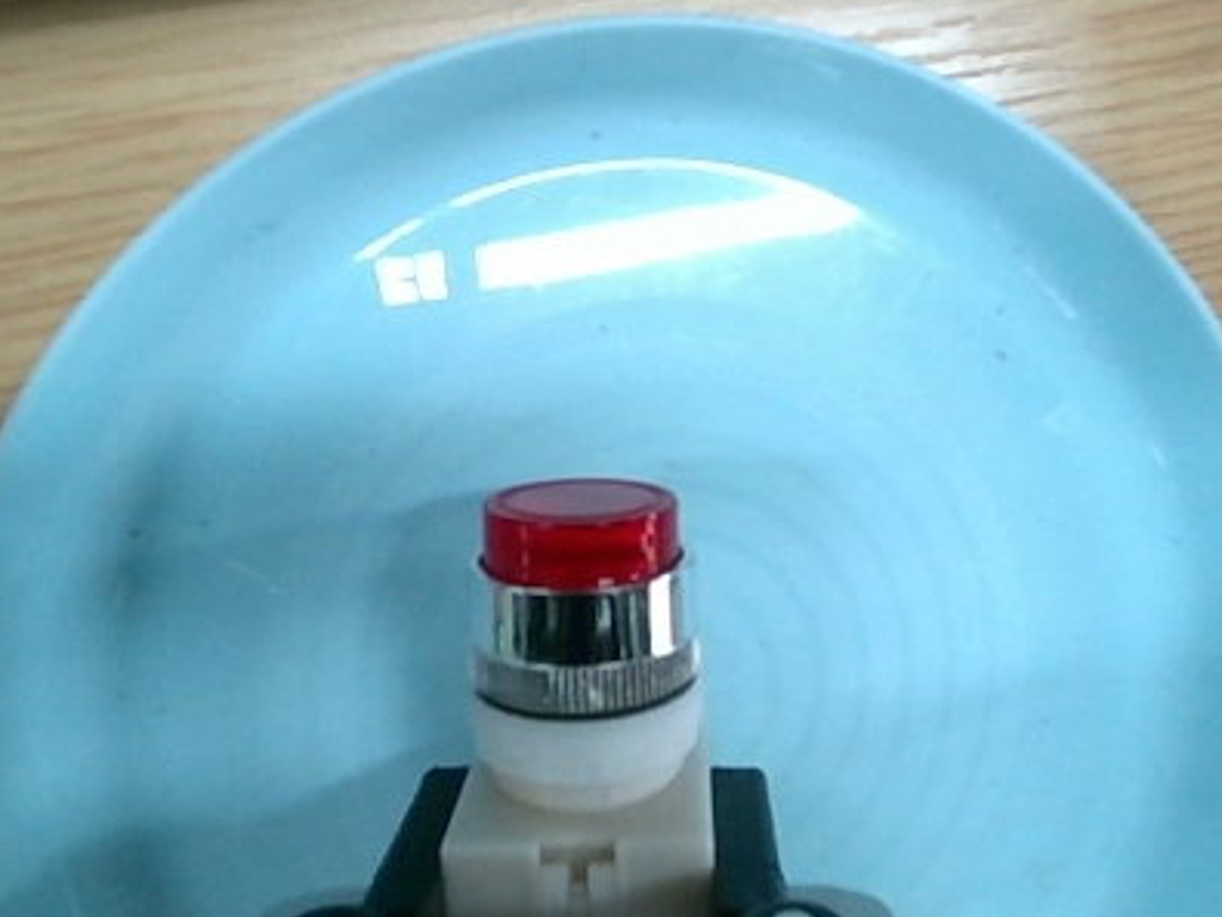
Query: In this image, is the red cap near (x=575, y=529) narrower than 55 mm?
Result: Yes.
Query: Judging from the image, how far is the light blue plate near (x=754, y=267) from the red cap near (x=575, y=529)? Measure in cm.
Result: 5.7
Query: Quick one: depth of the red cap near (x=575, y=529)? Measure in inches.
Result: 5.3
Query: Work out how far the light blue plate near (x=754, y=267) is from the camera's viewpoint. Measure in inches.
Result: 6.8
